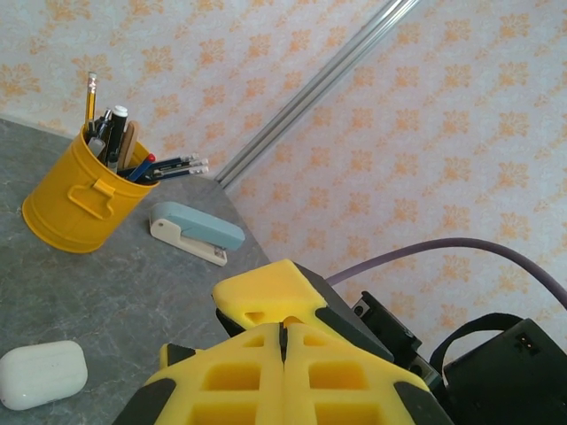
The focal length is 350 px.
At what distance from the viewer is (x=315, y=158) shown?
0.798 meters

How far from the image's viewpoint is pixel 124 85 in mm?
538

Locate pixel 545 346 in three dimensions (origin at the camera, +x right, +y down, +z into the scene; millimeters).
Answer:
(136, 68, 177)

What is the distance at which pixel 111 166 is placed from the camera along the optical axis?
0.325 meters

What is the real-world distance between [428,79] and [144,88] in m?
0.546

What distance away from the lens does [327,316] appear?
0.408 feet

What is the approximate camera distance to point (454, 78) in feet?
2.241

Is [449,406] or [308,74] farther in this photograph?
[308,74]

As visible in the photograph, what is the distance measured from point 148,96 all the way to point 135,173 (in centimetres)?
31.0

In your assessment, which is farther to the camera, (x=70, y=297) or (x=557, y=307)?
(x=557, y=307)

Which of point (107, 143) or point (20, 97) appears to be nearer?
point (107, 143)

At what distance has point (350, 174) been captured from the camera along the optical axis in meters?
0.758

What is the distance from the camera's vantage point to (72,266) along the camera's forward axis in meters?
0.366

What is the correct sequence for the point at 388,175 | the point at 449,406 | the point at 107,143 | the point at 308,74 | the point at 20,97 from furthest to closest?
the point at 308,74, the point at 388,175, the point at 20,97, the point at 107,143, the point at 449,406

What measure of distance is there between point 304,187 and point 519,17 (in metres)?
0.521

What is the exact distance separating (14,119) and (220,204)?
0.385 meters

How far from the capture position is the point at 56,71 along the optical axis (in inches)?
18.27

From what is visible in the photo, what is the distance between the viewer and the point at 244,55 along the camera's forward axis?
24.66 inches

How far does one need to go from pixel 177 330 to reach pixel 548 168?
0.655m

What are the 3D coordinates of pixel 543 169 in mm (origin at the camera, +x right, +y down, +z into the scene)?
(462, -77, 602)

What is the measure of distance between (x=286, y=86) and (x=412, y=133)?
28.5 centimetres

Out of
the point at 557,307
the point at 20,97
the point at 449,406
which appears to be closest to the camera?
the point at 449,406

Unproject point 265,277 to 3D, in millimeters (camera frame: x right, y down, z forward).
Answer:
(-5, 25, 137)
